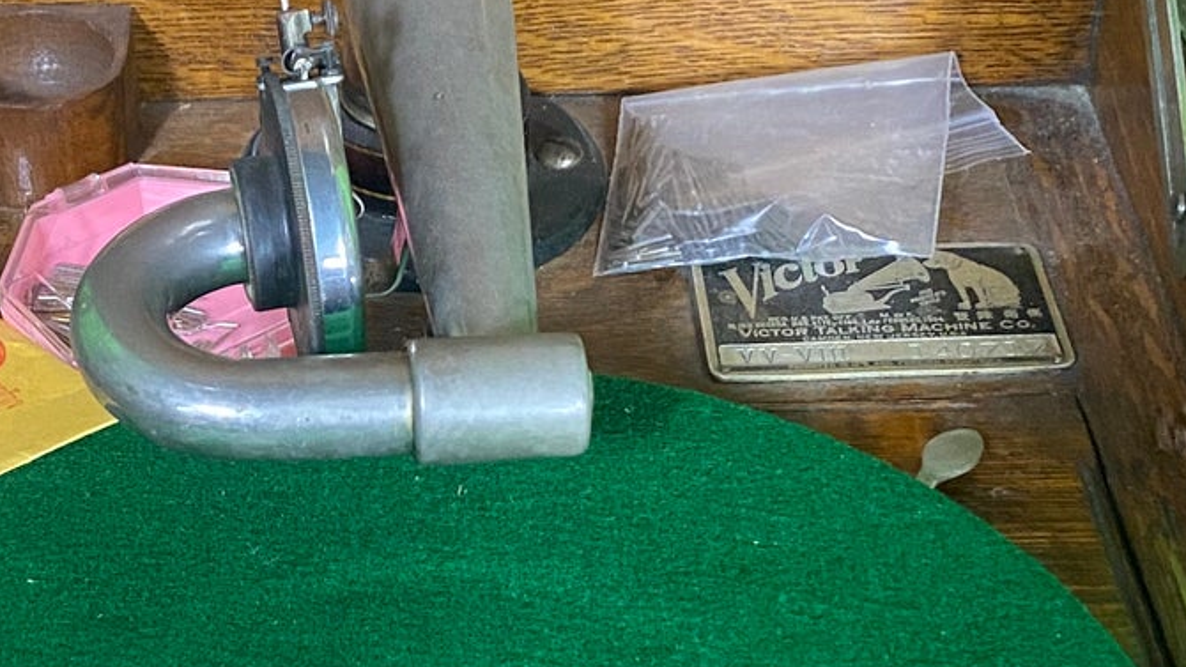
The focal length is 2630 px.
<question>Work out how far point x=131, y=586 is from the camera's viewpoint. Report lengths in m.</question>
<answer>About 0.502 m.</answer>
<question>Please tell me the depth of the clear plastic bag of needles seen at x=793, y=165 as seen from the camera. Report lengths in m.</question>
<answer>Somewhere near 0.615 m.</answer>
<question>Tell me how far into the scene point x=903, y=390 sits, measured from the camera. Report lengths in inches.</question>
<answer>That's 22.5 in.</answer>
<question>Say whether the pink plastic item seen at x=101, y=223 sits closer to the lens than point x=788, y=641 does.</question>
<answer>no</answer>
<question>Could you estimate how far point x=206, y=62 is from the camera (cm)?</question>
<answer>63.5 cm from the camera.</answer>
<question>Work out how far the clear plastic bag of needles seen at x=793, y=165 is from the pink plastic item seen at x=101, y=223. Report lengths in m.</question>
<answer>Roughly 0.161 m in a straight line.</answer>
